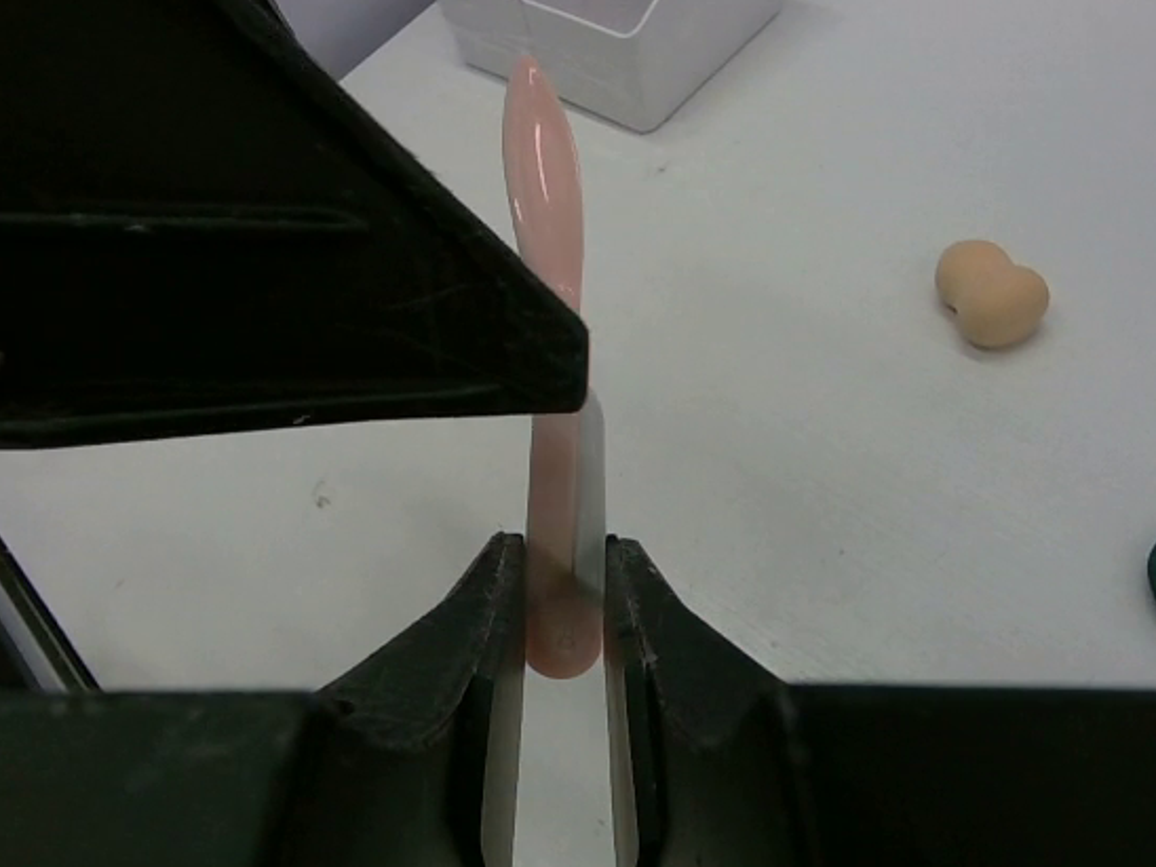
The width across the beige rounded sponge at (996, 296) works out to 51 mm.
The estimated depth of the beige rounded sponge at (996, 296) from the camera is 359 mm.
